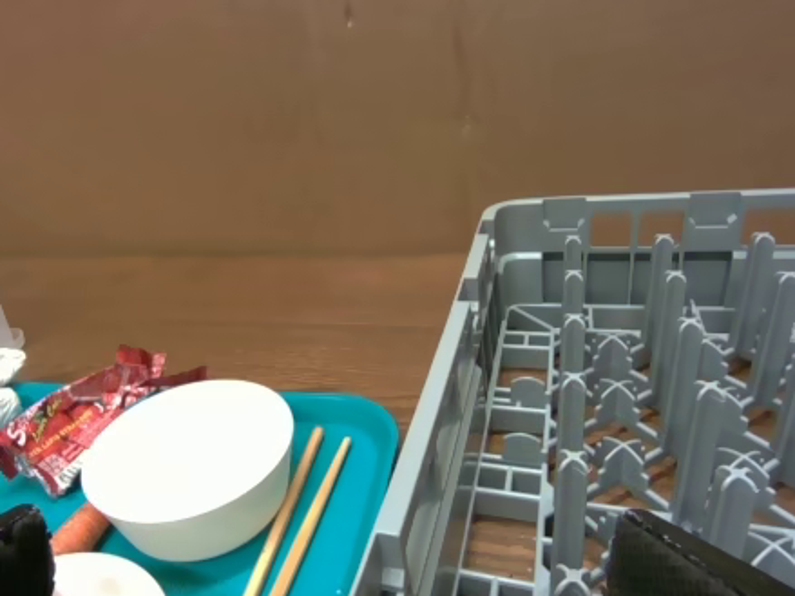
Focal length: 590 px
Q1. Pushed sideways the short way to the frame's border, which border does the carrot hit, right or left?
A1. left

Q2. With the picture turned half a revolution, where would the carrot lie relative to the gripper, left or right?
A2. right

Q3. To drag the bowl at 185,464 away from the centre of the photo, which way should it be pulled, left or right?
A3. left

